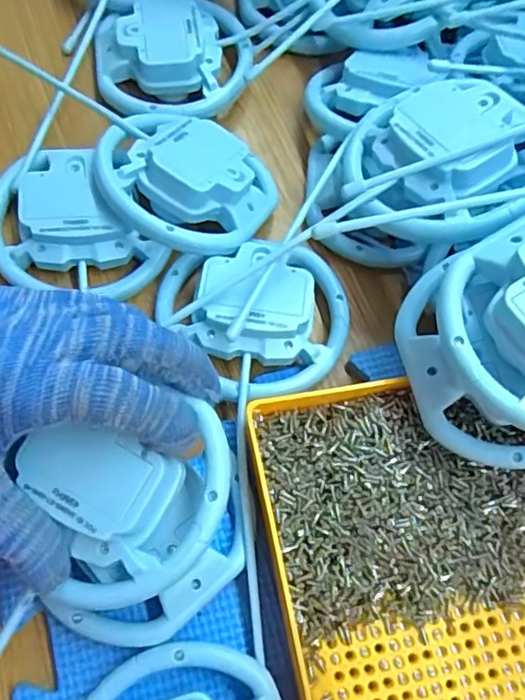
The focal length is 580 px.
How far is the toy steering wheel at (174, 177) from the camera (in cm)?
31.7
